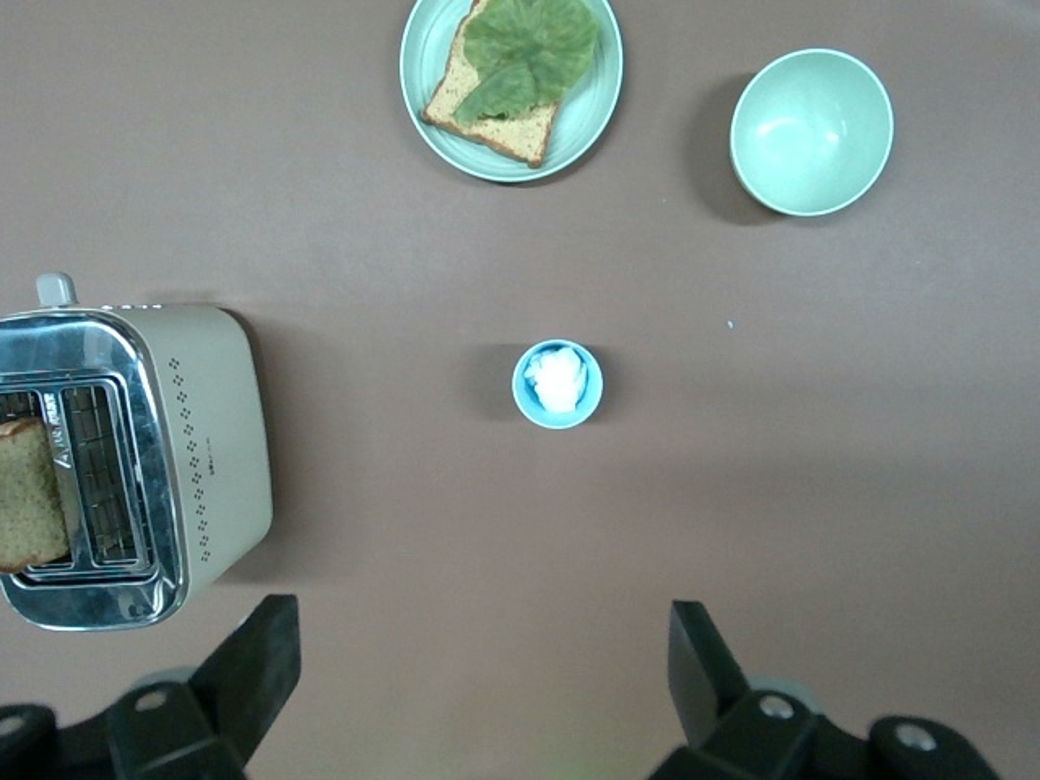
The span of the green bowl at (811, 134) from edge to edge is 0.136 m.
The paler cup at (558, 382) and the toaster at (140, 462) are 0.346 m apart.
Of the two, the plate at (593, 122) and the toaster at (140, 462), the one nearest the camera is the toaster.
